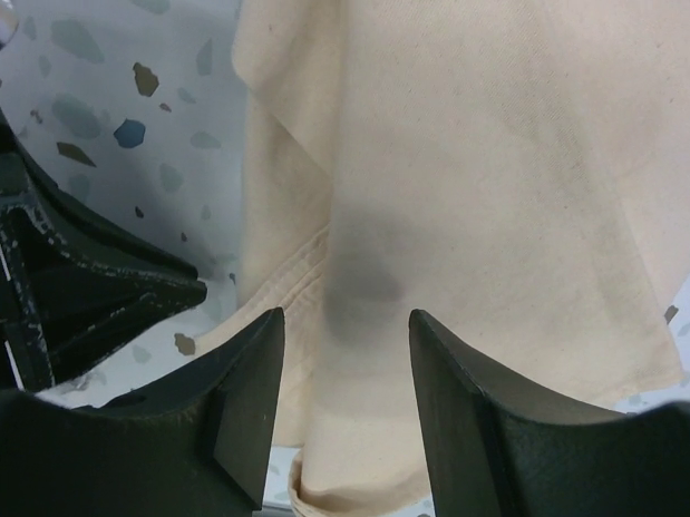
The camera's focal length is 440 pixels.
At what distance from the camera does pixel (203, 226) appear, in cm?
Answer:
23.1cm
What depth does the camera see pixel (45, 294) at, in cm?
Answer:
15.4cm
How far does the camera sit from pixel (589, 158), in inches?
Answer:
5.5in
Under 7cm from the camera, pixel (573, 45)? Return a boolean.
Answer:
false
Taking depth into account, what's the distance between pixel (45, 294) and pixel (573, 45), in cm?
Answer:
19.0cm
